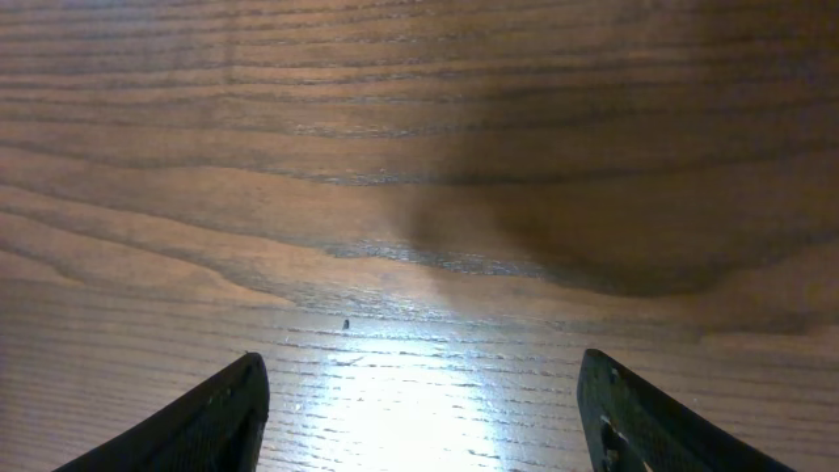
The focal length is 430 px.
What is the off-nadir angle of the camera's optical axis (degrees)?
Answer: 13
